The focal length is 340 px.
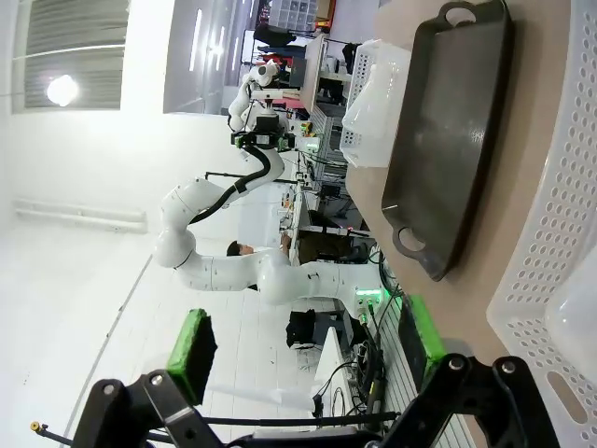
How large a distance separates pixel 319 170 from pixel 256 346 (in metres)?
1.884

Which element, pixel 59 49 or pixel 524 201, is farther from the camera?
pixel 59 49

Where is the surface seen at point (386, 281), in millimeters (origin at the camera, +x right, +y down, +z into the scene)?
(260, 142, 977)

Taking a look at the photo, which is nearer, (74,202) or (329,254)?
(329,254)

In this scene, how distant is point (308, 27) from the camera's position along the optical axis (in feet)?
18.894

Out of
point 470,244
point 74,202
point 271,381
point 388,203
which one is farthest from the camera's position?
point 74,202

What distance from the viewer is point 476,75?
0.389 m

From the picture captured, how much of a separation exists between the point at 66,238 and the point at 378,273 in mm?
4493

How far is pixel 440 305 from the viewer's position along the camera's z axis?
45.7 cm

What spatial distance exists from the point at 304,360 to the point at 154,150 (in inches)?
126.94

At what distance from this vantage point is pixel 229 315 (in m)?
3.623

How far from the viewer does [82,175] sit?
3963 mm

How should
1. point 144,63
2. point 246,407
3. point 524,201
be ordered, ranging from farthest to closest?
point 144,63, point 246,407, point 524,201

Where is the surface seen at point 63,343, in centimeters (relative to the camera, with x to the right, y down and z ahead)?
(-224.6, 104.2, 254.4)

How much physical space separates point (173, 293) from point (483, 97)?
3.805 metres

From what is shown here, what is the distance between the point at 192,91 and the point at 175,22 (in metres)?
1.294

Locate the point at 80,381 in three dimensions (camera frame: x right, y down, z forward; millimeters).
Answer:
(-1893, 1276, 2287)

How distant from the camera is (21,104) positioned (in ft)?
10.786

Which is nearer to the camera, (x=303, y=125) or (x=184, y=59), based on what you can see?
(x=303, y=125)

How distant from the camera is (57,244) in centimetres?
373.0

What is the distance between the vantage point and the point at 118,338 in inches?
112.83

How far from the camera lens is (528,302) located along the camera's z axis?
243 mm

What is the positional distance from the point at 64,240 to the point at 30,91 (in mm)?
2192
